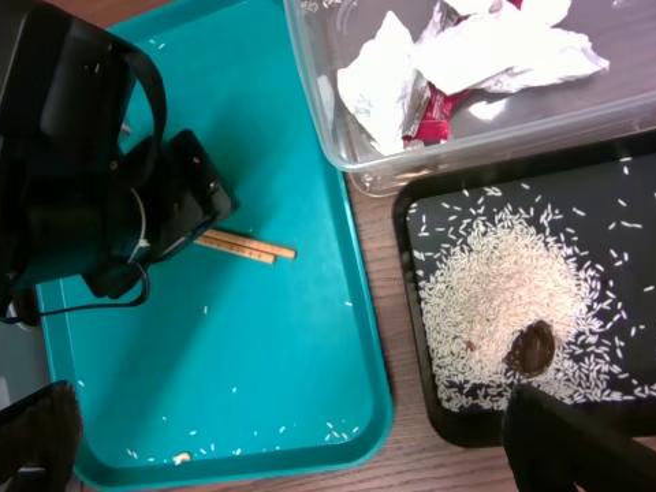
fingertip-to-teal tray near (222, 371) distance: 0.30 m
